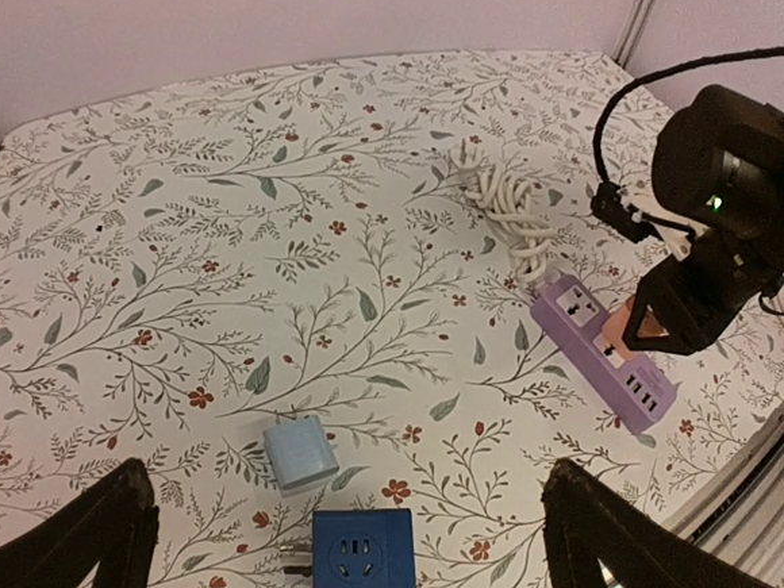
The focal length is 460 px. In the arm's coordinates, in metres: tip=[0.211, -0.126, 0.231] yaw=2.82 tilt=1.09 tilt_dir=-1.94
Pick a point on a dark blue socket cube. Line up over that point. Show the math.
Dark blue socket cube: pixel (361, 548)
Where the gripper would land: (322, 533)
Error right in the picture ≈ 0.023 m
Error up in the picture ≈ -0.008 m
Picture right, in the arm's axes = (cos(yaw), sin(yaw)) = (cos(2.82), sin(2.82)) = (-0.949, 0.316)
Picture up, in the arm's axes = (-sin(yaw), cos(yaw)) = (-0.316, -0.949)
Move = error right × picture right + error up × picture up = 0.023 × (-0.949, 0.316) + (-0.008) × (-0.316, -0.949) = (-0.019, 0.015) m
Goal = tip + move = (0.211, -0.126) + (-0.019, 0.015) = (0.192, -0.111) m
Length of the move = √((-0.019)² + 0.015²) = 0.024 m
Already lined up (within 0.02 m)? 0.024 ≥ 0.02, so no
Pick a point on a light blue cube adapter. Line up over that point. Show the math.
Light blue cube adapter: pixel (302, 456)
Where the gripper would land: (322, 533)
Error right in the picture ≈ -0.013 m
Error up in the picture ≈ 0.055 m
Picture right, in the arm's axes = (cos(yaw), sin(yaw)) = (cos(2.82), sin(2.82)) = (-0.949, 0.316)
Picture up, in the arm's axes = (-sin(yaw), cos(yaw)) = (-0.316, -0.949)
Move = error right × picture right + error up × picture up = -0.013 × (-0.949, 0.316) + 0.055 × (-0.316, -0.949) = (-0.005, -0.056) m
Goal = tip + move = (0.211, -0.126) + (-0.005, -0.056) = (0.206, -0.182) m
Length of the move = √((-0.005)² + (-0.056)²) = 0.056 m
Already lined up (within 0.02 m)? 0.056 ≥ 0.02, so no
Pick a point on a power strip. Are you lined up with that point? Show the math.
Power strip: pixel (635, 388)
Where the gripper would land: (322, 533)
Error right in the picture ≈ 0.265 m
Error up in the picture ≈ 0.097 m
Picture right, in the arm's axes = (cos(yaw), sin(yaw)) = (cos(2.82), sin(2.82)) = (-0.949, 0.316)
Picture up, in the arm's axes = (-sin(yaw), cos(yaw)) = (-0.316, -0.949)
Move = error right × picture right + error up × picture up = 0.265 × (-0.949, 0.316) + 0.097 × (-0.316, -0.949) = (-0.282, -0.008) m
Goal = tip + move = (0.211, -0.126) + (-0.282, -0.008) = (-0.071, -0.134) m
Length of the move = √((-0.282)² + (-0.008)²) = 0.282 m
Lined up (within 0.02 m)? 0.282 ≥ 0.02, so no
